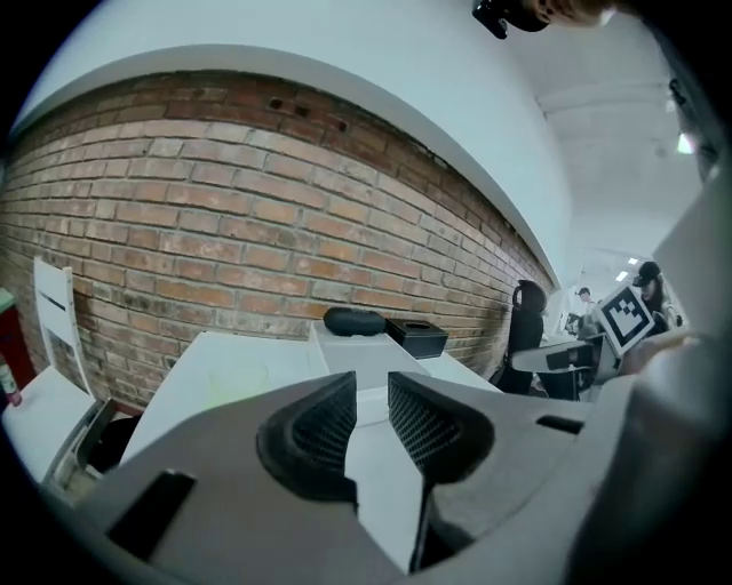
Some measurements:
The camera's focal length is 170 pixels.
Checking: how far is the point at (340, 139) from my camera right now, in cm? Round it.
about 38 cm
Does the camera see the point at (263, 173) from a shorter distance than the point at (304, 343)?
yes
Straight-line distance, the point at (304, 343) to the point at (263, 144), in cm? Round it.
about 54 cm
